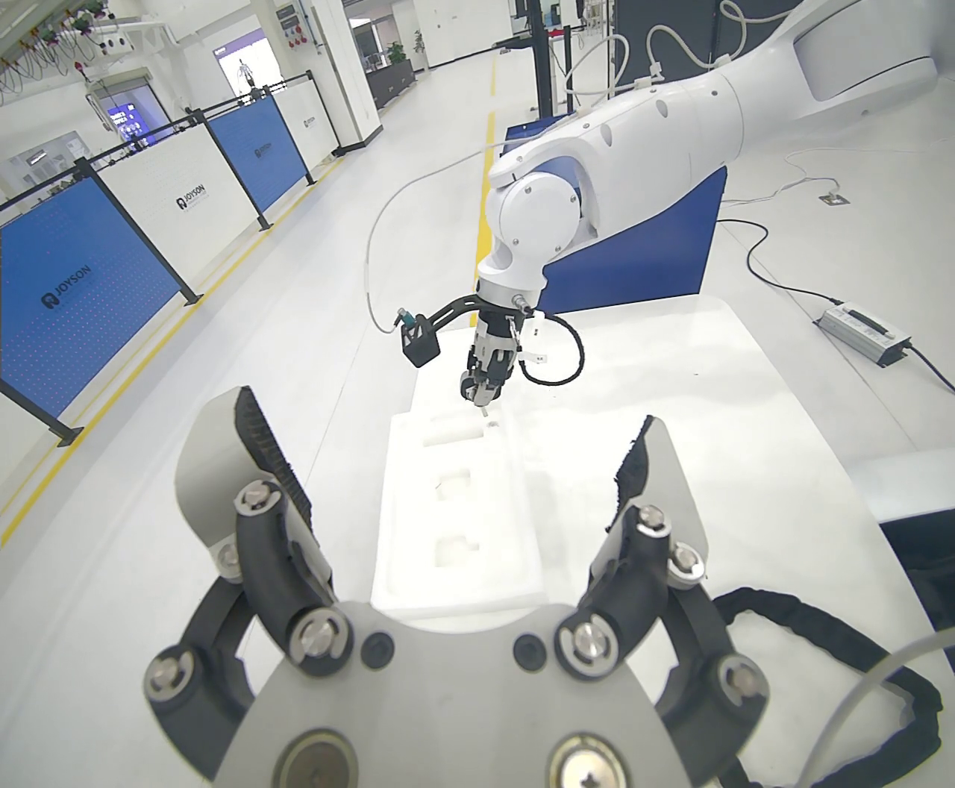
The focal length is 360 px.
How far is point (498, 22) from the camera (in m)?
5.74
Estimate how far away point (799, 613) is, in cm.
31.6
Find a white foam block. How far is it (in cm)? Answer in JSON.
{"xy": [456, 534], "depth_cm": 44.8}
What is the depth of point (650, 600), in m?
0.07
